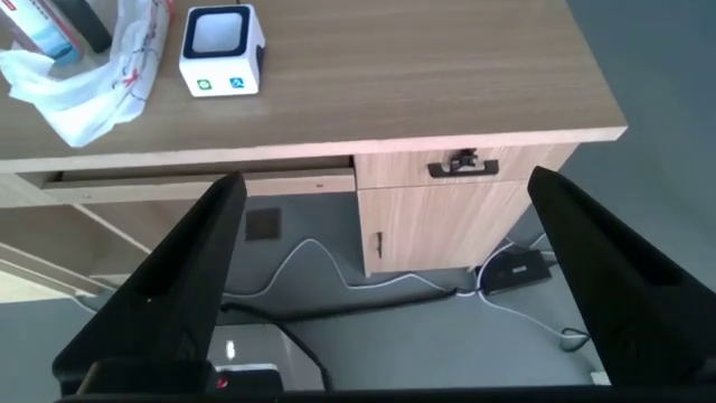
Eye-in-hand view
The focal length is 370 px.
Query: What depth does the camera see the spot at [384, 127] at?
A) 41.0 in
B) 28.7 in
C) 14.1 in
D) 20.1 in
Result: D) 20.1 in
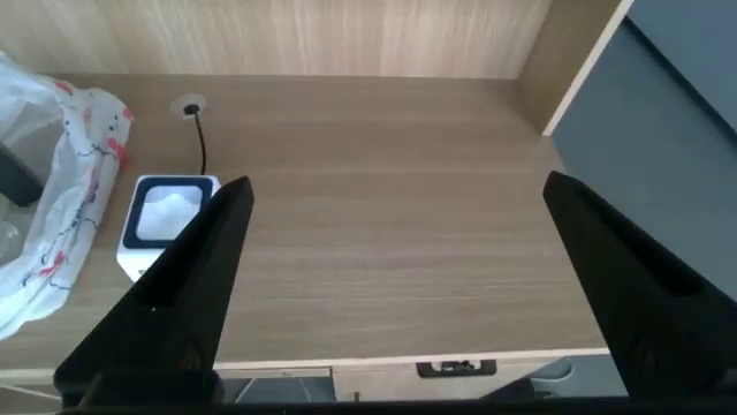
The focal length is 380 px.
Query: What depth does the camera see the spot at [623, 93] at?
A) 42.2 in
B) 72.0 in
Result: B) 72.0 in
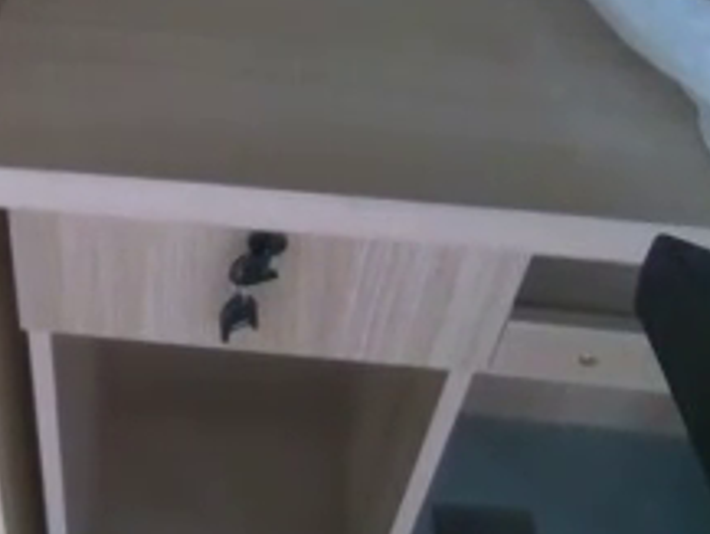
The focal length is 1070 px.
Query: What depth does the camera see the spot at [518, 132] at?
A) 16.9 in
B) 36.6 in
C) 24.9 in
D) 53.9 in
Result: C) 24.9 in
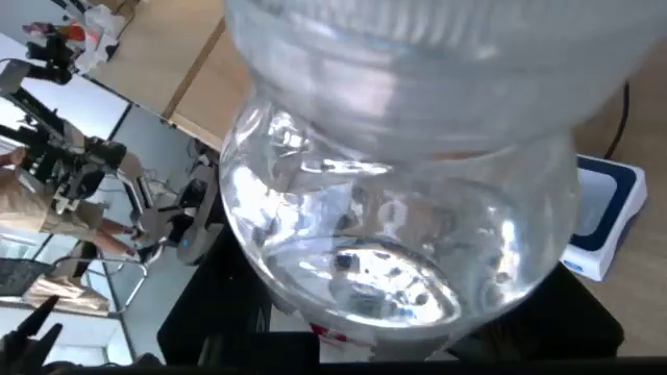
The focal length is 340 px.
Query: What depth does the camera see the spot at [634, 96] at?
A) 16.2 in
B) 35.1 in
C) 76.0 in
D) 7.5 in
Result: A) 16.2 in
